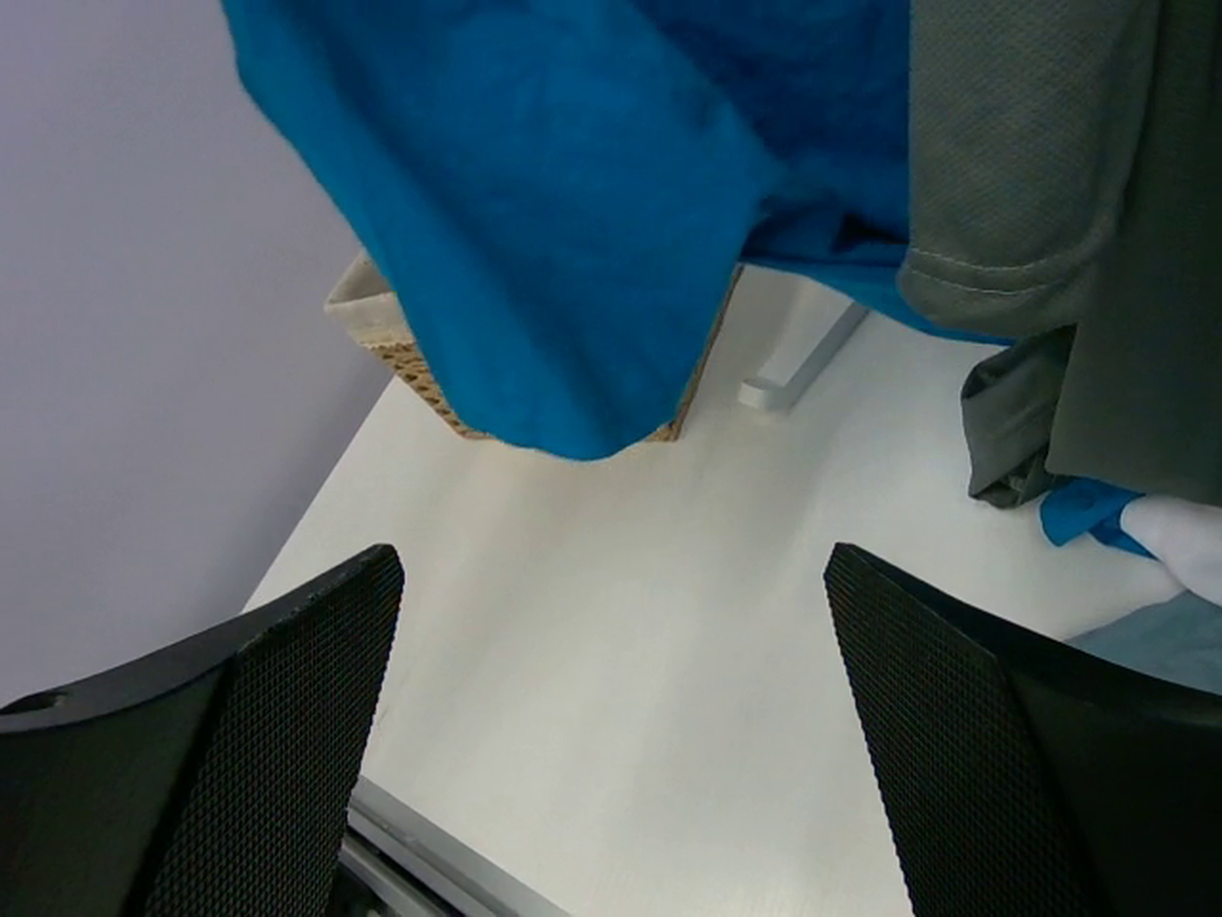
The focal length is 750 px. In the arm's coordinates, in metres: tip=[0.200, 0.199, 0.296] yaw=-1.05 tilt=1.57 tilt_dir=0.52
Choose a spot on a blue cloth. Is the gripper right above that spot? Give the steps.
Blue cloth: pixel (558, 172)
Spot straight below the gripper: (944, 856)
Offset right in the image: about -0.018 m
Offset up in the image: about 0.164 m
Image right, in the arm's axes = (cos(yaw), sin(yaw)) = (cos(-1.05), sin(-1.05)) = (0.498, -0.867)
Image up, in the arm's axes = (-sin(yaw), cos(yaw)) = (0.867, 0.498)
Move = offset right * image right + offset up * image up = -0.018 * (0.498, -0.867) + 0.164 * (0.867, 0.498) = (0.133, 0.097) m
Target = tip + move = (0.200, 0.199) + (0.133, 0.097) = (0.333, 0.296) m
Distance to move = sqrt(0.133^2 + 0.097^2) = 0.165 m
Lined up (within 0.02 m)? 0.165 >= 0.02, so no
